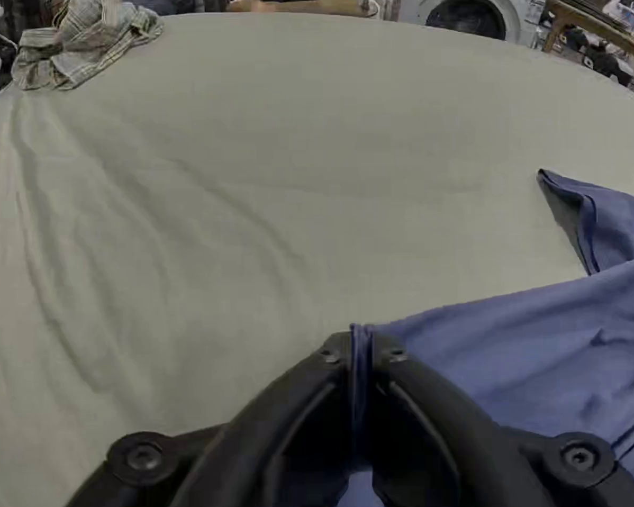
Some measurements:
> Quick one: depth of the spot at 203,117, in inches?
The depth is 11.5 inches.
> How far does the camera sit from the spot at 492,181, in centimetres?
Maybe 24.8 centimetres.
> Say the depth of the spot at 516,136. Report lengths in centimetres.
Around 29.4 centimetres.
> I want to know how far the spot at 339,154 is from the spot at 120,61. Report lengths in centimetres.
roughly 48.2 centimetres
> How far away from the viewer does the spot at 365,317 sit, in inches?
7.2 inches, roughly.
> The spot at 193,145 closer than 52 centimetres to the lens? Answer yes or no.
Yes.
